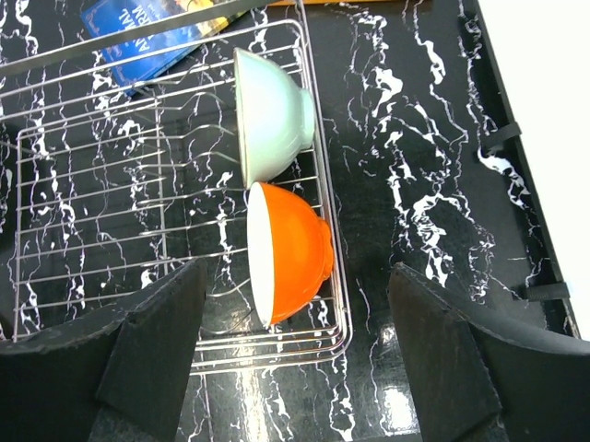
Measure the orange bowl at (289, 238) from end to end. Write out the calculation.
Physical size ≈ 9.4 cm
Opposite edges: (287, 191), (294, 312)
Size in the image = √((294 - 287)² + (312 - 191)²) = 121 px
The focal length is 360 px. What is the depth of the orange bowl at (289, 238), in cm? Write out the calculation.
Distance = focal length × physical size / size in the image = 360 × 9.4 / 121 = 28.0 cm
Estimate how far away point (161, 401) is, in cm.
10.2
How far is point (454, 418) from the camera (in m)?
0.087
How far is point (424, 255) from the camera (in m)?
0.354
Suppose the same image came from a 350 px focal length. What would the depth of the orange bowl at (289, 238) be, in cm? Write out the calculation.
Distance = focal length × physical size / size in the image = 350 × 9.4 / 121 = 27.2 cm
